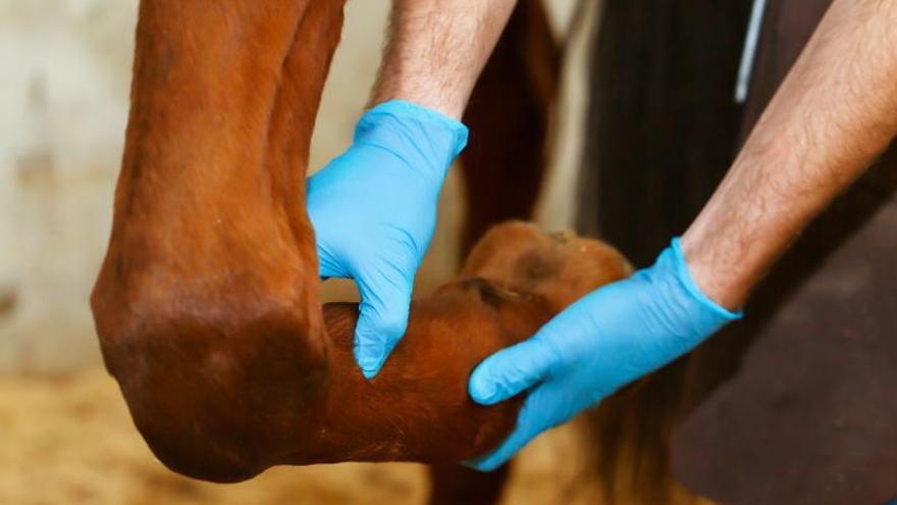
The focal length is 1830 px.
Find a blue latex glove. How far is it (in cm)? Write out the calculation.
Pixel: (382, 214)
Edges: (362, 371), (403, 102)
Apparent span = sqrt((403 - 362)^2 + (371 - 102)^2) = 272 px
Real span: about 18.5 cm
Depth = focal length * real span / apparent span = 1830 * 18.5 / 272 = 124.5 cm
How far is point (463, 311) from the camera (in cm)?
123.0
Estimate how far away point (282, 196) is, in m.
1.082
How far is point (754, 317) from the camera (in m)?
1.535
